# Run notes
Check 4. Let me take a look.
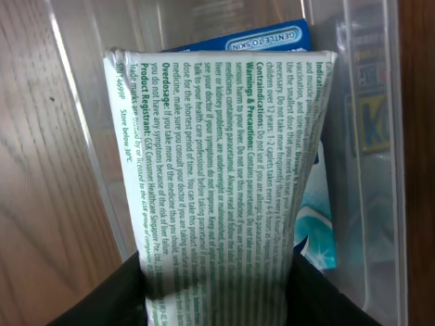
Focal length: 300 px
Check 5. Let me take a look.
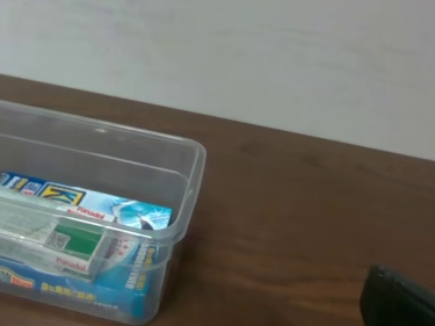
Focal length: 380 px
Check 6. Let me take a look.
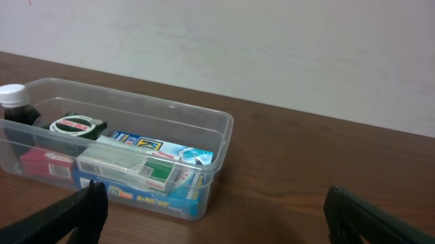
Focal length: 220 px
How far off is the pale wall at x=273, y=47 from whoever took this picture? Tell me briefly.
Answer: The depth of the pale wall at x=273, y=47 is 0.534 meters.
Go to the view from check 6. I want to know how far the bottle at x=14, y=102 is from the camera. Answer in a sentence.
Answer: The camera sees the bottle at x=14, y=102 at a depth of 0.277 meters.
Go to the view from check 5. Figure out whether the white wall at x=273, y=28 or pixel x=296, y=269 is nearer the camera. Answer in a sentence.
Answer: Comparing pixel x=296, y=269 and the white wall at x=273, y=28, the smaller distance from the camera belongs to pixel x=296, y=269.
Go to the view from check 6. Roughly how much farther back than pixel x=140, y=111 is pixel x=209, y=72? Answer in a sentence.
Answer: Pixel x=209, y=72 is farther from the camera than pixel x=140, y=111 by 0.245 meters.
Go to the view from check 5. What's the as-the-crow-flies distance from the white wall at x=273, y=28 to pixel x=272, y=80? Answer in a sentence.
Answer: A string stretched from the white wall at x=273, y=28 to pixel x=272, y=80 would measure 0.077 meters.
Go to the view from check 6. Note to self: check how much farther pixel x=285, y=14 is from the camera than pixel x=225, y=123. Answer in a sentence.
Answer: Pixel x=285, y=14 sits deeper in the scene than pixel x=225, y=123, by 0.171 meters.
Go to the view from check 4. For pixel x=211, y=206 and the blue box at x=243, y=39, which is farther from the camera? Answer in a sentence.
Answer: Ranking pixel x=211, y=206 and the blue box at x=243, y=39 by depth, the farther comes out as the blue box at x=243, y=39.
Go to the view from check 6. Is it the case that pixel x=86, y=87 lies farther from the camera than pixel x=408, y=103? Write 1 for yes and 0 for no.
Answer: 0
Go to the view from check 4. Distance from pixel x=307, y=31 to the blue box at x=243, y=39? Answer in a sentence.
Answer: distance from the blue box at x=243, y=39 to pixel x=307, y=31 is roughly 0.038 meters
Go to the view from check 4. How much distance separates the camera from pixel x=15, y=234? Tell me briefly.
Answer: The z-distance from the camera to pixel x=15, y=234 is 0.265 meters.
